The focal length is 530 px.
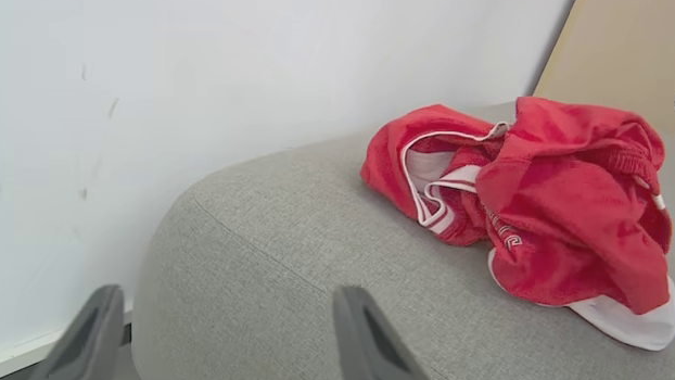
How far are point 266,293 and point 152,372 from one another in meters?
0.18

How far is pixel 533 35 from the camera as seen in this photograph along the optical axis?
1385mm

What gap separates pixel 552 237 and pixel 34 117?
44.2 cm

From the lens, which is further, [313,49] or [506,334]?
[313,49]

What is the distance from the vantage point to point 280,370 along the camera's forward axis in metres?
0.41

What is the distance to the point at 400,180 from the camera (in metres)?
0.48

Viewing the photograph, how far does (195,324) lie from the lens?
44.9cm

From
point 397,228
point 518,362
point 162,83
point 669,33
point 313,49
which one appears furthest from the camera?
point 669,33

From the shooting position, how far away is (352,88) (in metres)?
0.88

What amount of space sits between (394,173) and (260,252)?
0.14 meters

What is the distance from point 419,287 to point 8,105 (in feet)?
1.25

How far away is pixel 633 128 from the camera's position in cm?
45.4

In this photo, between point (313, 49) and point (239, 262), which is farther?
point (313, 49)

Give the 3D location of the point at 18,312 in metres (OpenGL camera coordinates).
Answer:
(-0.356, -0.132, -0.526)

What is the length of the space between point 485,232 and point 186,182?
14.57 inches

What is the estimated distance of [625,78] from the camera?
1.29 meters

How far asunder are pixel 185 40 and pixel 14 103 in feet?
0.65

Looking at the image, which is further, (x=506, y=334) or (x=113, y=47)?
(x=113, y=47)

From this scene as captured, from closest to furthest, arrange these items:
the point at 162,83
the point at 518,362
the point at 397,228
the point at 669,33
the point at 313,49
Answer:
the point at 518,362 → the point at 397,228 → the point at 162,83 → the point at 313,49 → the point at 669,33

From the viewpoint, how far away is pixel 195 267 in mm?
452

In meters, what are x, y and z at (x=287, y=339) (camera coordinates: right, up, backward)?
(-0.038, -0.116, -0.404)

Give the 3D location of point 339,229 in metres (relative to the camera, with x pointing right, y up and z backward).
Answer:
(0.001, -0.033, -0.452)

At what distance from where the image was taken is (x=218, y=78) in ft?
2.08
